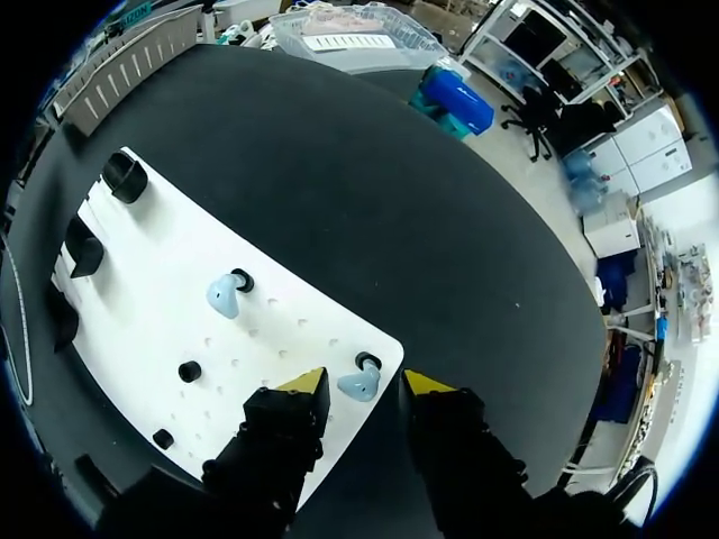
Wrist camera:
> Tell me how far it is between the surface at [175, 345] and the surface at [300, 303]. I need it in inches. Roughly is fine. Leave out the unit.
3
> Estimate the distance between the camera and the surface at [300, 303]. I need it in inches. Roughly is fine. Leave out the unit.
5
> distance camera the surface at [544, 172]
I need it in inches. Roughly is fine. Leave out the unit.
60
> I need to know which of the surface at [399, 100] and the surface at [362, 376] is farther from the camera.
surface at [399, 100]
